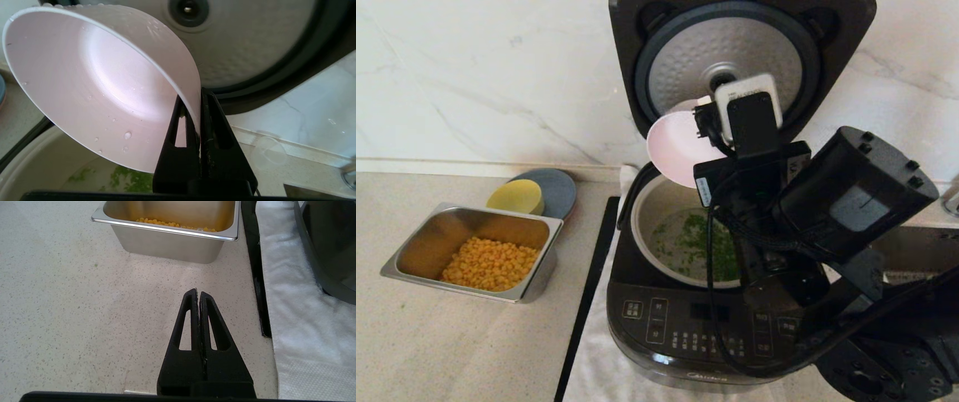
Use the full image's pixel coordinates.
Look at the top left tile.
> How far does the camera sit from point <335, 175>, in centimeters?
It's 57.5 centimeters away.
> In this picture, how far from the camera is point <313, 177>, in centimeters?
The depth is 54.6 centimeters.
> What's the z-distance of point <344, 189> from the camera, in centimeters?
Estimated at 54.9 centimeters.
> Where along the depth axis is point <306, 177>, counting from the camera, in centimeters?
The camera is 53.9 centimeters from point <306, 177>.
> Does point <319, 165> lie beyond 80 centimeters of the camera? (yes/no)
no
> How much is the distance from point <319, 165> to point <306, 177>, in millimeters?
approx 92 millimeters
